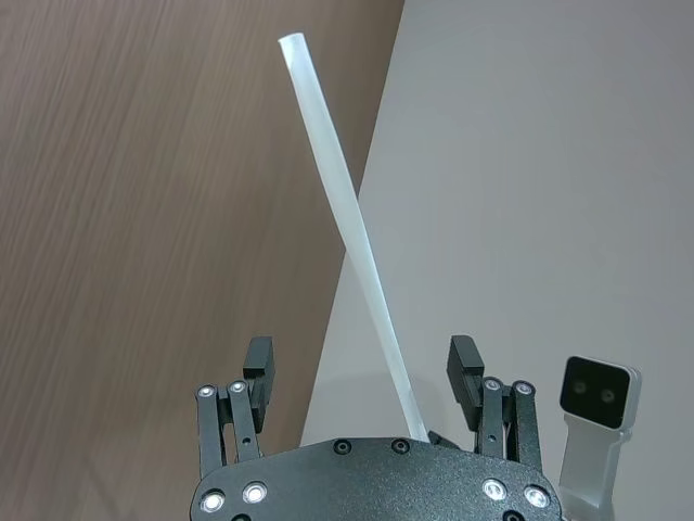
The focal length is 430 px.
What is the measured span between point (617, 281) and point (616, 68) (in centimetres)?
35.6

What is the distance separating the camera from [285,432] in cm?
73.7

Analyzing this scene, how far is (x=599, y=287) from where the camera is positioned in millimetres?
677

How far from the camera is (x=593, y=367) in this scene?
28.9 cm

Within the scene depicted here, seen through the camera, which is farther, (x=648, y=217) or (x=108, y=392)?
(x=648, y=217)

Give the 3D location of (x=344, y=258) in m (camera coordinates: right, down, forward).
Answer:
(-0.003, -0.007, 0.831)

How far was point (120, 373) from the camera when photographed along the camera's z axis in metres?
0.37

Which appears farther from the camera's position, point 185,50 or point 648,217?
point 648,217

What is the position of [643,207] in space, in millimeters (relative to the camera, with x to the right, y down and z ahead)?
(467, -86, 663)

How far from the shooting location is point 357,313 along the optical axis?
31.91 inches

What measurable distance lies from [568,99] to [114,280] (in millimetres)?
748

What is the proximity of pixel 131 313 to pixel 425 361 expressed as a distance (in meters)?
0.53

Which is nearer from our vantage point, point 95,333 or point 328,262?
point 95,333

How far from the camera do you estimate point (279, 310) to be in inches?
24.60

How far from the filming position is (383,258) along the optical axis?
80.7 cm

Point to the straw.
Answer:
(348, 217)

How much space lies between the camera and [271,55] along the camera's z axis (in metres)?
0.49

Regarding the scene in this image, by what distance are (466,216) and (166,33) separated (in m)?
0.56
